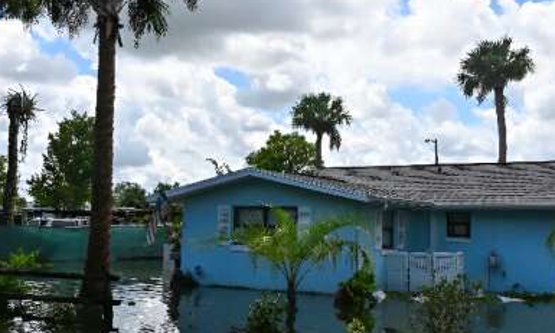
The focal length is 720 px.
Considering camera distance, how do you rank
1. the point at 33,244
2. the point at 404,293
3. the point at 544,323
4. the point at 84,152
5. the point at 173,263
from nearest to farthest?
the point at 544,323
the point at 404,293
the point at 173,263
the point at 33,244
the point at 84,152

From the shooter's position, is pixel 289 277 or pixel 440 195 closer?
pixel 289 277

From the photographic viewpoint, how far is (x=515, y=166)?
24683 mm

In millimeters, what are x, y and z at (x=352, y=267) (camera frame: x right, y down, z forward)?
(1924, 2584, 18404)

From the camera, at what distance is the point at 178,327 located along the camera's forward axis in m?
13.3

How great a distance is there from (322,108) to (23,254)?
23716 mm

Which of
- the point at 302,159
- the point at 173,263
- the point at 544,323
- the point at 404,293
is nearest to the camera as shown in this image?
the point at 544,323

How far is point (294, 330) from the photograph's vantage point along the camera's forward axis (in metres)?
13.0

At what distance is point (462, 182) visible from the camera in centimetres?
2321

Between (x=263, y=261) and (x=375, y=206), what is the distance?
337cm

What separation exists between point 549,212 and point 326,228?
781 centimetres

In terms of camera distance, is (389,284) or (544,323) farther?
(389,284)

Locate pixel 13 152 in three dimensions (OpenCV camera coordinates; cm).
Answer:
(-1196, -64, 3344)

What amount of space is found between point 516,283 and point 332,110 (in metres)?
26.5

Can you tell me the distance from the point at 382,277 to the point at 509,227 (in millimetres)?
4202

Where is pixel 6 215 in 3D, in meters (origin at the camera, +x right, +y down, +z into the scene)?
(-11.86, 2.16, 32.24)

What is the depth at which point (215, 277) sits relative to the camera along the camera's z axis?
20.3 meters

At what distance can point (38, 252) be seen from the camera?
27272 millimetres

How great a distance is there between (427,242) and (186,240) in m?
7.27

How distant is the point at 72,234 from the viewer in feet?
94.2

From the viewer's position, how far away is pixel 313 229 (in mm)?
15495

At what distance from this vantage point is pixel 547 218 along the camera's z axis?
19.8m
